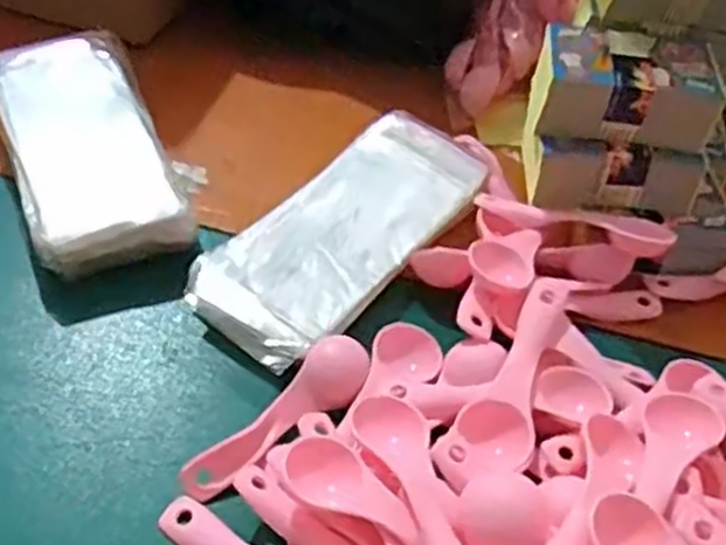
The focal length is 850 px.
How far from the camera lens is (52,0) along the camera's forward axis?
0.616 m

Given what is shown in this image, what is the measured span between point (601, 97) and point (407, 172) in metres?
0.119

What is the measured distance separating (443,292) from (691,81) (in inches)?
6.86

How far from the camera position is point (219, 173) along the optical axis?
55.1 cm

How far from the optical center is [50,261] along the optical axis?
450mm

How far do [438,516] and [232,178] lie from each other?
279mm

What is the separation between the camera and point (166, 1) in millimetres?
631

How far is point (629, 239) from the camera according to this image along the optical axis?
47.7 centimetres

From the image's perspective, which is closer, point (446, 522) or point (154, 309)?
point (446, 522)

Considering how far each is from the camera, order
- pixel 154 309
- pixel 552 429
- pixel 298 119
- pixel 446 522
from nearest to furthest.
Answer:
1. pixel 446 522
2. pixel 552 429
3. pixel 154 309
4. pixel 298 119

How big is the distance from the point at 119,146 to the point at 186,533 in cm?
22.7

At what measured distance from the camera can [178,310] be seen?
467 millimetres

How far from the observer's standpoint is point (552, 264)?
0.498m

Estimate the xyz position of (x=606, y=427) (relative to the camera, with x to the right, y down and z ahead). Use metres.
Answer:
(0.113, 0.072, 0.400)

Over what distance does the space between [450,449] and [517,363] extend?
65 millimetres

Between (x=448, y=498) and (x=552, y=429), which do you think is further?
(x=552, y=429)

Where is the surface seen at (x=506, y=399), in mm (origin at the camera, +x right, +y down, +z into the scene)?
(68, 61, 409)

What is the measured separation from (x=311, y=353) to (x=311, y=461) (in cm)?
7.8

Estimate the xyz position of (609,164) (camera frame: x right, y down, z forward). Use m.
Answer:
(0.138, -0.060, 0.482)

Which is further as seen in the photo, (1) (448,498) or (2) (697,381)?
(2) (697,381)

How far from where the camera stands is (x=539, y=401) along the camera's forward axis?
0.418m

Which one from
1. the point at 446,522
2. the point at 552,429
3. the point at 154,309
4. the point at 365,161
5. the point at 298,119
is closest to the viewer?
the point at 446,522

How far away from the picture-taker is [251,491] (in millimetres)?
376
